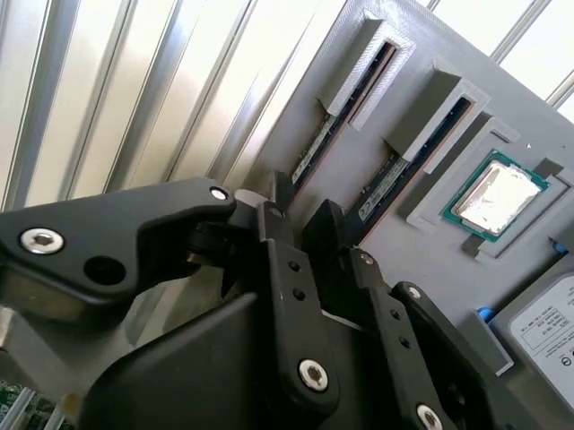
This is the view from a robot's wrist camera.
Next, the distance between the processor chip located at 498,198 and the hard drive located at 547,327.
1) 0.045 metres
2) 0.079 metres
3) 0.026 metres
2
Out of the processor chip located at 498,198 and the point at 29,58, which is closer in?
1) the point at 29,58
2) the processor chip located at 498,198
1
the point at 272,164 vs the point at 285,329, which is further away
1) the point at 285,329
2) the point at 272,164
2
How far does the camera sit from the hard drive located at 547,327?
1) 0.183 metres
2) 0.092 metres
1
